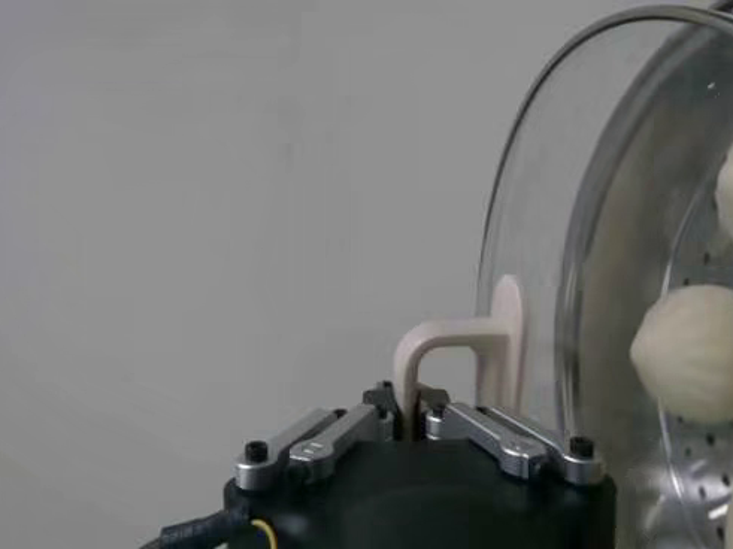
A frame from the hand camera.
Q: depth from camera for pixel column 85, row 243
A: 548 millimetres
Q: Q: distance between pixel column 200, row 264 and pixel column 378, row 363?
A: 224 millimetres
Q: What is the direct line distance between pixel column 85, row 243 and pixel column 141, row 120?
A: 150 millimetres
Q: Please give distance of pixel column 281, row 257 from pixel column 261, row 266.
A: 24 millimetres
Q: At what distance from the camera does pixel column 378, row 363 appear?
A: 546 millimetres
